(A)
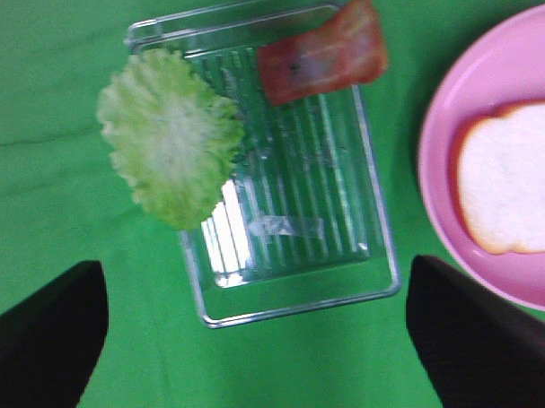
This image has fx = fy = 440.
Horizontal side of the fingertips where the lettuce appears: left
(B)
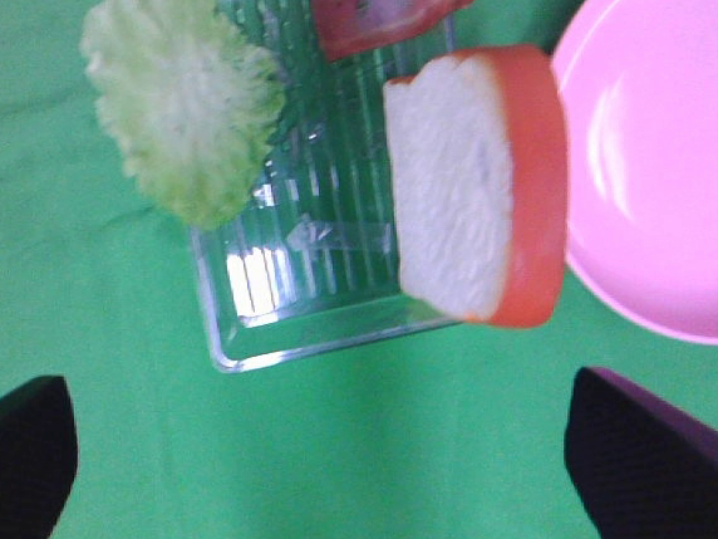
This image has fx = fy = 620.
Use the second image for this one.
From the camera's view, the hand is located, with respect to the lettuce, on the right.
